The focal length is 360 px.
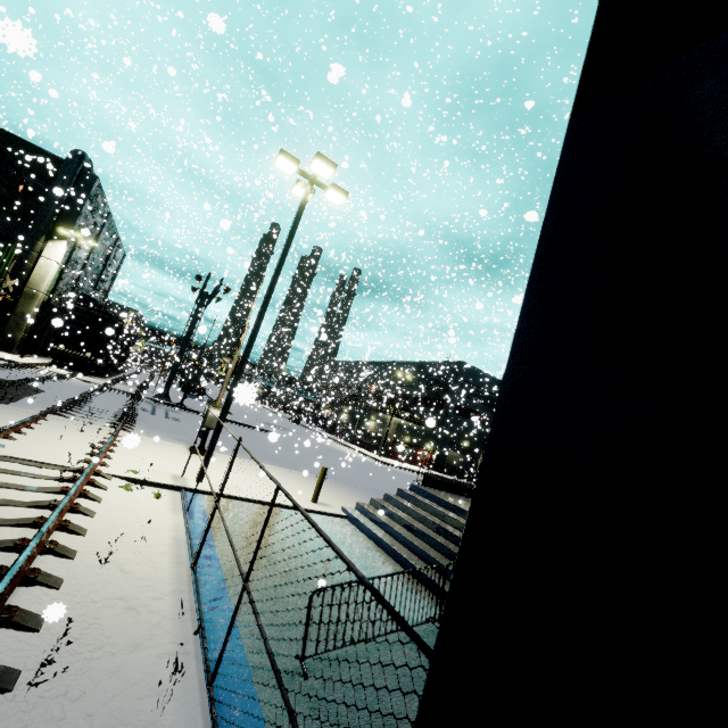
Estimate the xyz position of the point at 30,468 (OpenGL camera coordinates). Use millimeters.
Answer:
(-6918, -2157, -7543)

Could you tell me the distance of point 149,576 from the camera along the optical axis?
531 centimetres

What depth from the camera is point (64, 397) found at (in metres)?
16.6

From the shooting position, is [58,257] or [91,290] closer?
[58,257]

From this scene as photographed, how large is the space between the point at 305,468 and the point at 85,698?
16.7 meters

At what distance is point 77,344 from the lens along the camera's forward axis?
91.9ft

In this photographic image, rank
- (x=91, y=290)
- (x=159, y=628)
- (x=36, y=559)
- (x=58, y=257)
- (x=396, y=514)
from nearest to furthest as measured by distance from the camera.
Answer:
(x=159, y=628) → (x=36, y=559) → (x=396, y=514) → (x=58, y=257) → (x=91, y=290)

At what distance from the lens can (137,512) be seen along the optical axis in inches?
287

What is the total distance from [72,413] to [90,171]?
26.0 metres

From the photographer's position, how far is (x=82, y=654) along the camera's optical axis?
142 inches

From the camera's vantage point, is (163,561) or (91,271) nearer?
(163,561)

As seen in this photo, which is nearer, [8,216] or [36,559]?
[36,559]

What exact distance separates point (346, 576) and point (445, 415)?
41807 millimetres

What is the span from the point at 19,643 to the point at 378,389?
61253 mm

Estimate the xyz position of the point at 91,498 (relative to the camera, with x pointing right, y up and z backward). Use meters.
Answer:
(-5.17, -2.56, -6.91)

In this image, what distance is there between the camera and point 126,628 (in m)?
4.17

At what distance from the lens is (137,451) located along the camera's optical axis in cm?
1124

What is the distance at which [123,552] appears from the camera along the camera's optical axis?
570cm

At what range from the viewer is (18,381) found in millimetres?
16656

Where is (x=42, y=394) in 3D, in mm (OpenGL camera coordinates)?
(-14594, -1369, -16531)

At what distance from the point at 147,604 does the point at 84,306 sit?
102ft

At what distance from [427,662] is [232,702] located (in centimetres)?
240

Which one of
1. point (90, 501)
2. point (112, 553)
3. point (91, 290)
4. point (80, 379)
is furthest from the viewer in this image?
point (91, 290)
